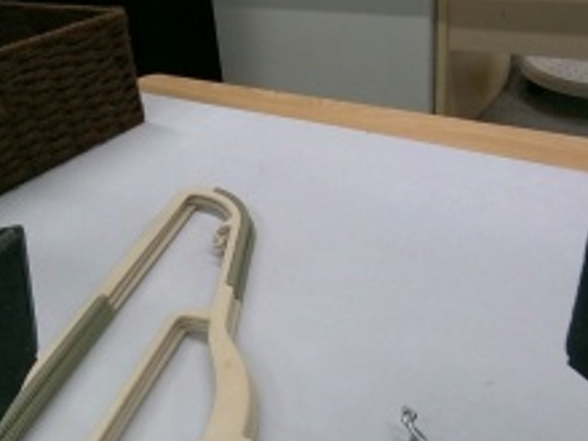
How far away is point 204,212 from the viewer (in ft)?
1.46

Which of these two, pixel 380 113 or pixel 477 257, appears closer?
pixel 477 257

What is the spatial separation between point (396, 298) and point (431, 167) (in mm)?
157

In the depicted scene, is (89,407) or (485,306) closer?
(89,407)

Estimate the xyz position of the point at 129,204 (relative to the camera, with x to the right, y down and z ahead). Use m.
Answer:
(-0.135, -0.013, 0.465)

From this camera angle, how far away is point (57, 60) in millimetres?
506

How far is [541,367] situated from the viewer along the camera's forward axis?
294 millimetres

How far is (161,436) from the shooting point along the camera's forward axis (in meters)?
0.28

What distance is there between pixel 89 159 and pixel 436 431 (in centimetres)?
41.3

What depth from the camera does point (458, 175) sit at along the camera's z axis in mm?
452

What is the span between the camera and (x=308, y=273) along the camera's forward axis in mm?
371

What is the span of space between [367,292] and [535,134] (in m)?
0.28

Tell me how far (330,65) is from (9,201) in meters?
1.35

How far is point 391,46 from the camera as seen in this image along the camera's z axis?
5.230ft

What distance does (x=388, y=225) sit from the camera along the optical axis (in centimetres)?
40.7

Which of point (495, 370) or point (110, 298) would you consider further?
point (110, 298)

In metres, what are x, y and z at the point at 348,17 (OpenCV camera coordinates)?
(0.148, -0.561, 1.609)

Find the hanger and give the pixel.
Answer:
(172,338)
